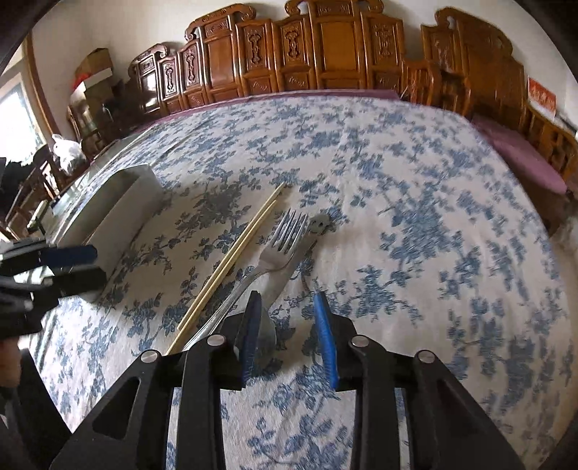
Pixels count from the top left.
Out of the blue-flowered cloth at (415,217) and the spoon at (267,325), the one further from the camera is the blue-flowered cloth.
distance from the tray at (119,203) to the fork at (285,235) is roughly 0.209 m
The point at (322,260) sits 0.182 m from the camera.
The camera's distance to the tray at (119,203) is greater than its distance to the point at (432,278) by 0.060 m.
Along the optical axis, the point at (465,158) lies beyond the fork at (285,235) by 0.050 m.
From the viewpoint of this photo, the point at (332,110) is 0.409 m away.
